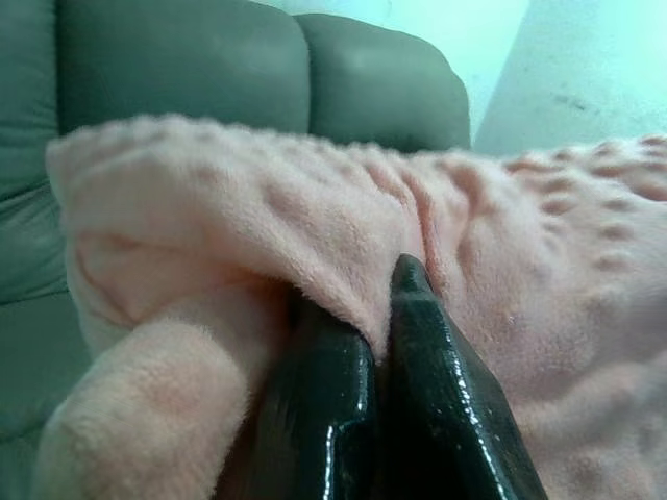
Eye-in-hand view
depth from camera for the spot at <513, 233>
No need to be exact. approximately 4 in
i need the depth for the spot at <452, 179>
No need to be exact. approximately 5 in
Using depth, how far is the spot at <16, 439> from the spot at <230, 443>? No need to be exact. approximately 24 in
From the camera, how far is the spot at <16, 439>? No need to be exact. approximately 20 in
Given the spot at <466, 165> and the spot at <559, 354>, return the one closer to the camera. the spot at <559, 354>
